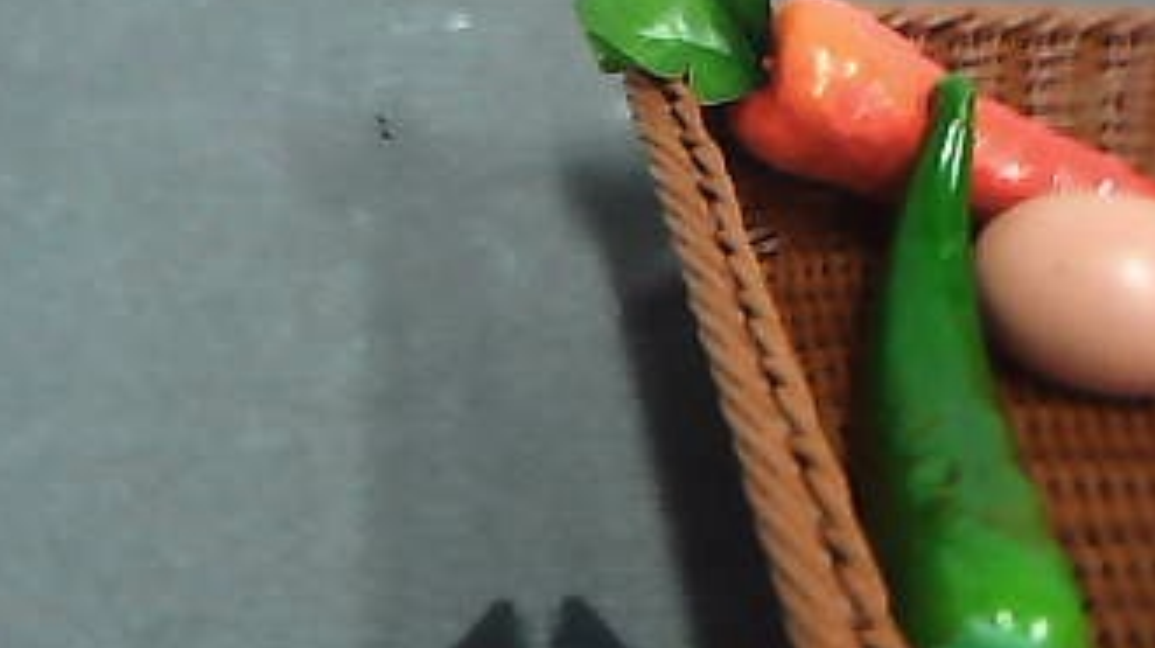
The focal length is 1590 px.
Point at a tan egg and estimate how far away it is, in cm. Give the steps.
Location: (1118, 295)
Edges: (1118, 194), (1118, 394)
Apparent size = 394 - 194 = 200 px
True size ≈ 4.4 cm
Depth = focal length · true size / apparent size = 1590 · 4.4 / 200 = 35.0 cm
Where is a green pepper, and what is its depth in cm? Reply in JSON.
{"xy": [985, 590], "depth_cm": 25.2}
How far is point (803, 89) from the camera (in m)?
0.36
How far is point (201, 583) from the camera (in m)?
0.31
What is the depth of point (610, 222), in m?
0.44
